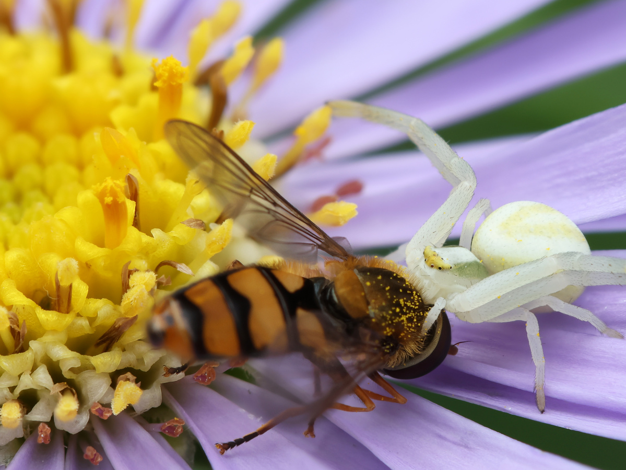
- From the white crab spider seen at (499, 251), how far is the hoverfly seen at (297, 295), in cm?
- 0.9 cm
- i need the depth for the hoverfly seen at (297, 295)
(in cm)
- 4.2 cm
